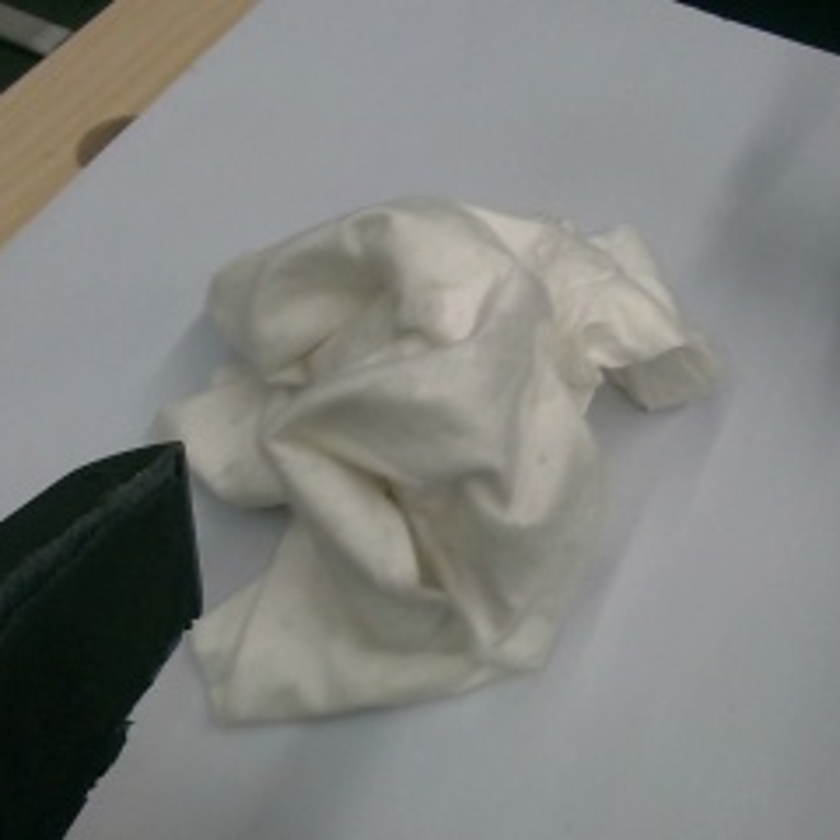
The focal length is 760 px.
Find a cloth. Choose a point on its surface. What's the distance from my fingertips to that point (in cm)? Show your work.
Where the fingertips would meet: at (569, 464), depth ≈ 11.2 cm
Cloth: at (442, 456), depth ≈ 21.5 cm
Ahead = object depth - fingertip depth = 21.5 - 11.2 = 10.3 cm
Right of the fingertips ≈ -2.6 cm
Down from the fingertips ≈ 0.4 cm
Straight-line distance = √(ahead² + right² + down²) = √(10.3² + (-2.6)² + 0.4²) = 10.6 cm
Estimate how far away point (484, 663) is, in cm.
27.0
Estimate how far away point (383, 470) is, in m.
0.221
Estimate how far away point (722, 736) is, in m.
0.271
